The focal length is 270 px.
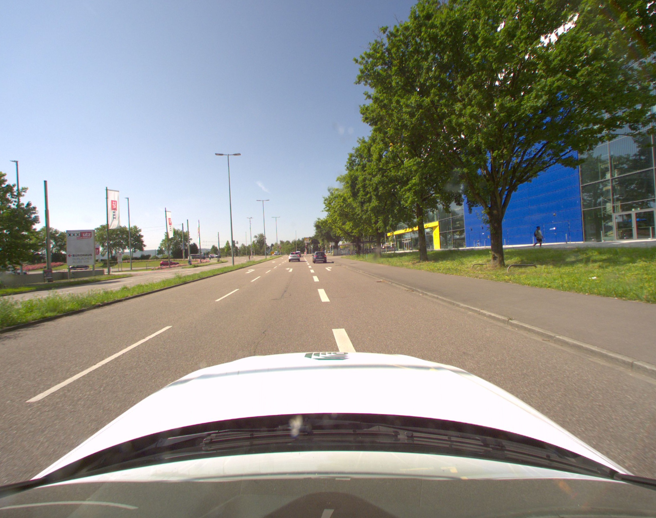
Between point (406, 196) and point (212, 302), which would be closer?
point (212, 302)

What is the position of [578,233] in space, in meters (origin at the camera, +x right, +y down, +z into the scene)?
(23.38, -2.42, 25.42)

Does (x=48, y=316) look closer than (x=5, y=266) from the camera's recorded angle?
Yes

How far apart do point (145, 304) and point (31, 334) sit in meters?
3.16

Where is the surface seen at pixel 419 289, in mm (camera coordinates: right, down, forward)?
(3242, 1058, 9586)

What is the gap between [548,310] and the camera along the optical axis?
5698 mm

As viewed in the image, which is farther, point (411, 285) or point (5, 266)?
point (5, 266)

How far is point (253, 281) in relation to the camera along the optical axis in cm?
1451

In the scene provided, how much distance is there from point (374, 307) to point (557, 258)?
11939 mm

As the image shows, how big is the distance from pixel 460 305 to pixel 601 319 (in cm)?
263

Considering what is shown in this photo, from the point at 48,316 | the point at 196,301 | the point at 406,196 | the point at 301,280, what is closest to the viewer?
the point at 48,316

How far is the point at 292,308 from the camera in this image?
23.9 ft

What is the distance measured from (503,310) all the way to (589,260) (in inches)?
375

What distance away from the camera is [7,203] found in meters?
22.6

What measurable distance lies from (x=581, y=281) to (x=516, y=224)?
2929 cm

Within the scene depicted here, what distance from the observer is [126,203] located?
4857cm

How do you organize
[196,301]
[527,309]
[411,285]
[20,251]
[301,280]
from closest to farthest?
[527,309], [196,301], [411,285], [301,280], [20,251]

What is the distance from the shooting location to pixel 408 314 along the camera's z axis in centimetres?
641

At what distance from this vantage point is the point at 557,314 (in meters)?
5.39

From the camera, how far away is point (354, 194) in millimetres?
22673

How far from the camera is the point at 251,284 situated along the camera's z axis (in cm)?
1332

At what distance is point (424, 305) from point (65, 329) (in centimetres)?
842

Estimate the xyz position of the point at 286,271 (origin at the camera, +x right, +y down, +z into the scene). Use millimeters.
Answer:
(-3400, 977, 21431)
